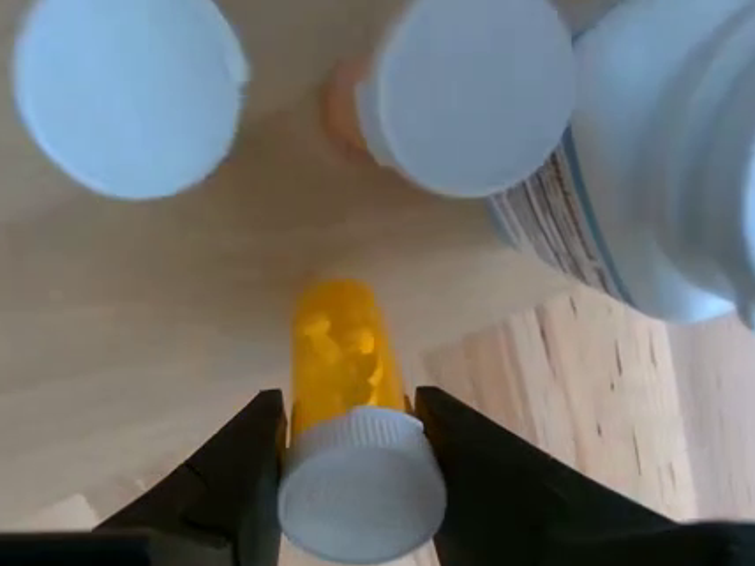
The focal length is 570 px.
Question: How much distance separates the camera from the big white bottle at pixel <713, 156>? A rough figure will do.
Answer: 61 mm

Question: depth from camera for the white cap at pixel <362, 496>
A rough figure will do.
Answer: 81 mm

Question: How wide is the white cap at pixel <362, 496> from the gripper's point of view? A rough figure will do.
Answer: 23 mm

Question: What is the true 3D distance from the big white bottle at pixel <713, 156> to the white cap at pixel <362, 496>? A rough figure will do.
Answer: 59 mm

